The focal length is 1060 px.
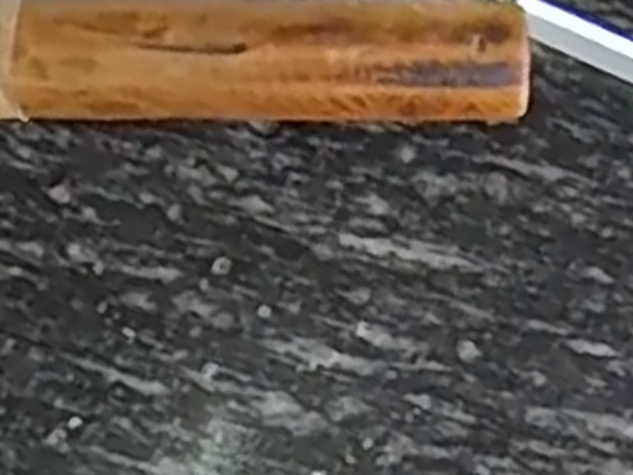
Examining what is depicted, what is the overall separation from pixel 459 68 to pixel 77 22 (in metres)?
0.076

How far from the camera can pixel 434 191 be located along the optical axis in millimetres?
224

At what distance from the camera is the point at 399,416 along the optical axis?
0.704ft

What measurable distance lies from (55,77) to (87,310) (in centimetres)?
4.8

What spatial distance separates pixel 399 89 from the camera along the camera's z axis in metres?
0.210

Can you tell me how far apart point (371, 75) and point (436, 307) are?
0.049 metres

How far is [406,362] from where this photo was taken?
0.712 ft

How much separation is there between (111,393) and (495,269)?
8.2 cm

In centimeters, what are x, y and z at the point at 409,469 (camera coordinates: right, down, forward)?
(1.9, 4.6, 21.2)

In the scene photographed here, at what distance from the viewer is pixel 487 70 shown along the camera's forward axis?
8.19 inches

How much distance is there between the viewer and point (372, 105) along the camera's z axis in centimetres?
21.3

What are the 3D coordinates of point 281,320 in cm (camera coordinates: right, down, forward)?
(-0.7, 1.7, 22.2)

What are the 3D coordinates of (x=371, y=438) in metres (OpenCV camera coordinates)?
(0.011, 0.040, 0.214)

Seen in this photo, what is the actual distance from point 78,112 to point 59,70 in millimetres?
11

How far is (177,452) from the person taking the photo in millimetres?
219

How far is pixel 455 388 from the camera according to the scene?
0.703 feet

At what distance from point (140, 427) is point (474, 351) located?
68mm

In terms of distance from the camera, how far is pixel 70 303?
0.750 ft
